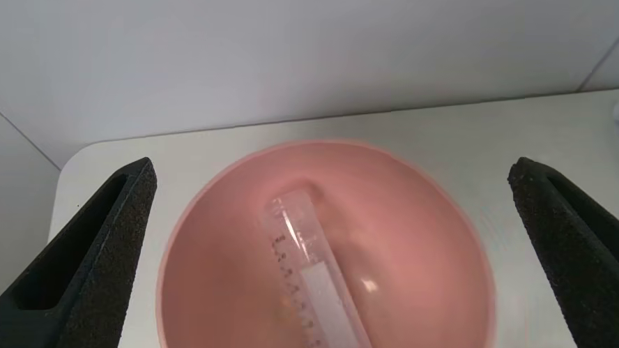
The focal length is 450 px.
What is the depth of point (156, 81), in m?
0.273
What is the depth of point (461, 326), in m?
0.205
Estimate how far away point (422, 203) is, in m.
0.228
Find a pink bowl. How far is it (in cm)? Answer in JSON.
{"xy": [402, 239], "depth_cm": 24.9}
